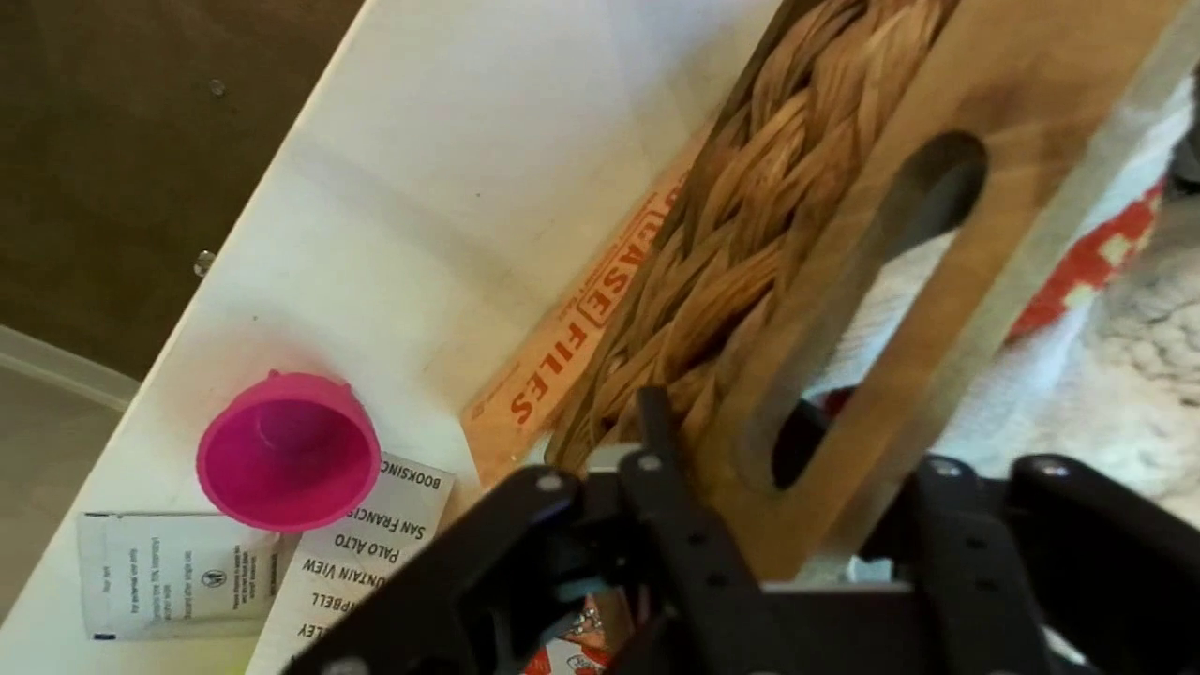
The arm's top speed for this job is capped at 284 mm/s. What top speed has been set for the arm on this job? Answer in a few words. 284 mm/s
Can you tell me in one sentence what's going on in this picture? A black gripper reaches toward a slotted wooden piece beside braided wicker on a white surface, with a pink cup, a printed paper strip and a small packet nearby.
Looking at the pink cup seen at 291,456, how wide is it? Say it as you would aloud. six centimetres
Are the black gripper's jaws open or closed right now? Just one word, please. Open
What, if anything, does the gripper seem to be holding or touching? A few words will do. Apparently a slotted wooden piece
